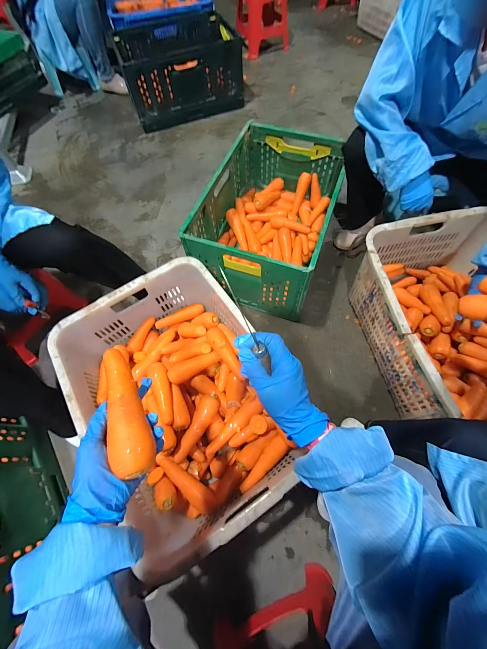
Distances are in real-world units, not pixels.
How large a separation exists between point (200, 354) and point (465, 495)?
60.6 centimetres

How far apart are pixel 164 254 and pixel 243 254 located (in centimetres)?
53.3

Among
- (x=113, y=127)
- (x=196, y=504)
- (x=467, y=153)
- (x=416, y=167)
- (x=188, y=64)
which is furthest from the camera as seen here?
(x=113, y=127)

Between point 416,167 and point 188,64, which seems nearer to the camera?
point 416,167

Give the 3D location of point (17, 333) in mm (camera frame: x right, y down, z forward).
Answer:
(-708, 29, 841)

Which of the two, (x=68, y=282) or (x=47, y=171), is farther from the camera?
(x=47, y=171)

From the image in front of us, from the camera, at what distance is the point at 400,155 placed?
0.70 meters

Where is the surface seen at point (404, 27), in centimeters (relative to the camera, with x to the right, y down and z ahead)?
(37.3, -68.6, 62.0)

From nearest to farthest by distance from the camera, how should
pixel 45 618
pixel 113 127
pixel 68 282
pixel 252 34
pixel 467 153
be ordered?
pixel 45 618 < pixel 467 153 < pixel 68 282 < pixel 113 127 < pixel 252 34

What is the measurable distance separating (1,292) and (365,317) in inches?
39.73

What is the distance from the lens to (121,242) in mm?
1173

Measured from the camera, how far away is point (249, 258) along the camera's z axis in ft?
2.42

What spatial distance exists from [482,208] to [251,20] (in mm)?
2027

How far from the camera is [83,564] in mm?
258

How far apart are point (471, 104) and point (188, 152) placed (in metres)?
1.24

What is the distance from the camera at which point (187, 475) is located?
673 millimetres

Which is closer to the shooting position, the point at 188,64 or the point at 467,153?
the point at 467,153

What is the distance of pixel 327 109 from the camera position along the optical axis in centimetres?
165.4

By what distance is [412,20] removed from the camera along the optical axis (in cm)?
60.8

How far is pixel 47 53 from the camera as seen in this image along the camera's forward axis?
1.59 m

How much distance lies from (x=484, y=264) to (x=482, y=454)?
0.53 m

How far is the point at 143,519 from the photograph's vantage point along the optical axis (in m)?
0.57

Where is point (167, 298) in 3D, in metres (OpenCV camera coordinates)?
(-0.233, -0.081, 0.822)
